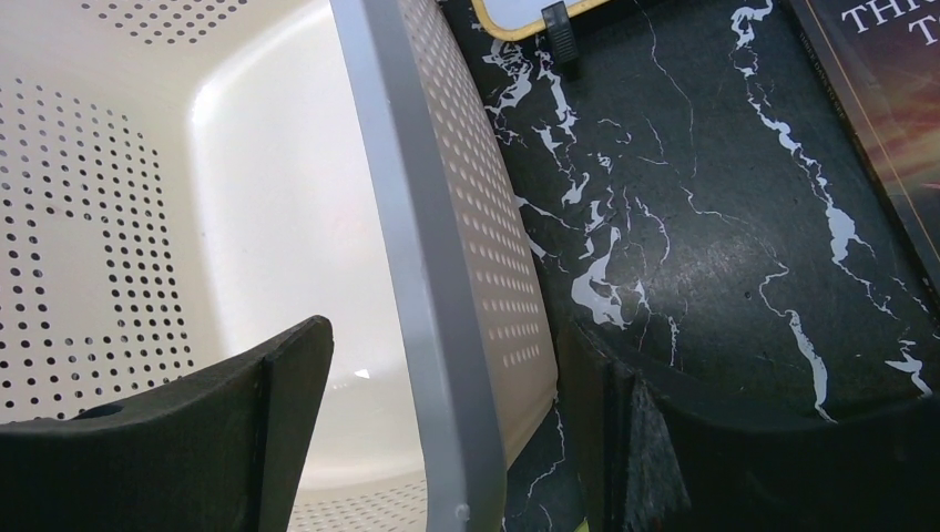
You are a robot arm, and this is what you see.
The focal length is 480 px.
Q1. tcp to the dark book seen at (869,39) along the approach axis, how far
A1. approximately 15.4cm

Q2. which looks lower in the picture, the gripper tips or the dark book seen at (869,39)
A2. the gripper tips

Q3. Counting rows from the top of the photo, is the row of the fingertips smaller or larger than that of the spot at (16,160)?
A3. larger

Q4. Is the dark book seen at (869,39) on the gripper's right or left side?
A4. right

